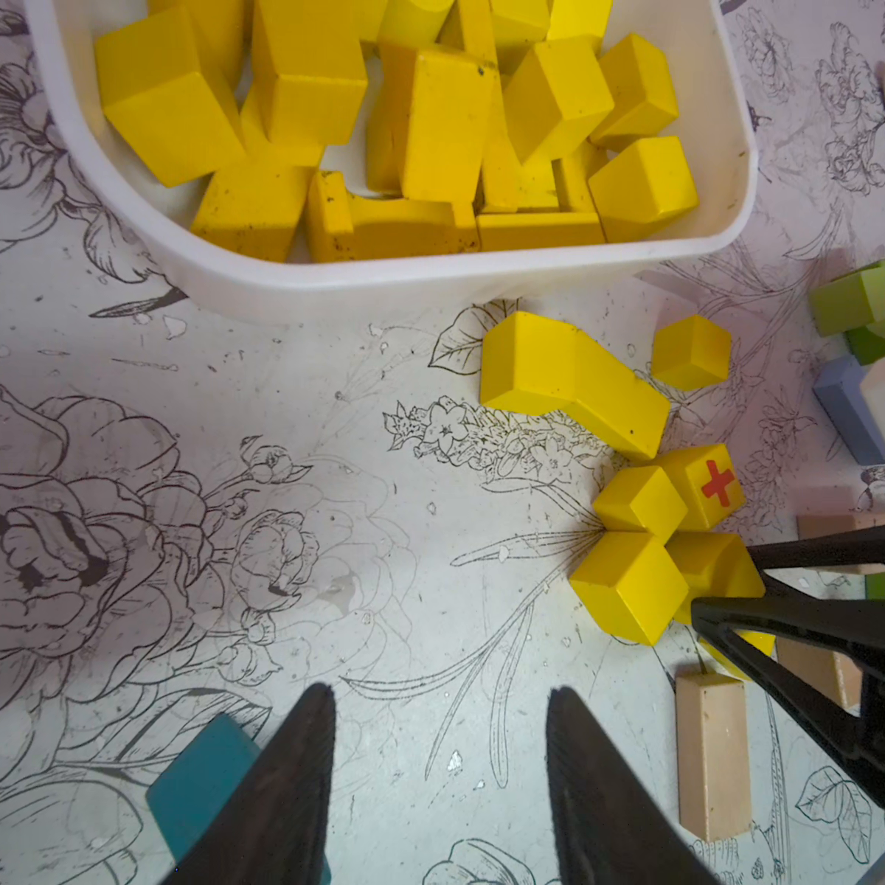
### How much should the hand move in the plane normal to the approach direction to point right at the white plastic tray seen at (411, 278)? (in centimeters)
left 0.9 / up 6.2

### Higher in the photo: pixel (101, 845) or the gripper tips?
the gripper tips

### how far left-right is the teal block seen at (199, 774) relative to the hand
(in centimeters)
left 7.4

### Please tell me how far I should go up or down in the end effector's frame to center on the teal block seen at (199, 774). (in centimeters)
down 6.5

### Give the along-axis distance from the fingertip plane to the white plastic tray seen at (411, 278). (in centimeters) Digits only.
7.7

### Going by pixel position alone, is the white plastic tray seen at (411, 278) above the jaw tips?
yes

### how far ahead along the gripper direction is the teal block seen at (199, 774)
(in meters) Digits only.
0.028

